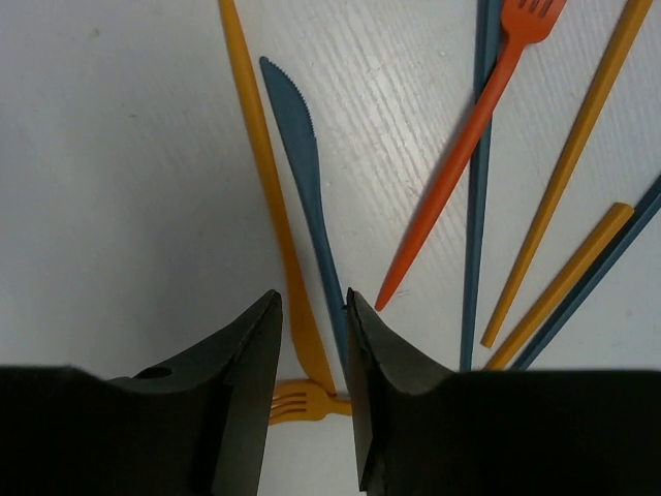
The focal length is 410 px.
How far is the red-orange fork at (465, 155) from me, looking through this camera?
Answer:
Around 17.4 cm.
How far apart, point to point, are the blue stick at (480, 207) and the long orange knife at (266, 176)?
Answer:
Around 9.8 cm.
I want to know how far pixel (324, 86) is from the blue knife at (300, 155).
Answer:
Around 3.0 cm.
Depth of the long orange knife at (266, 176) from the viewer?
Answer:
Around 17.6 cm.
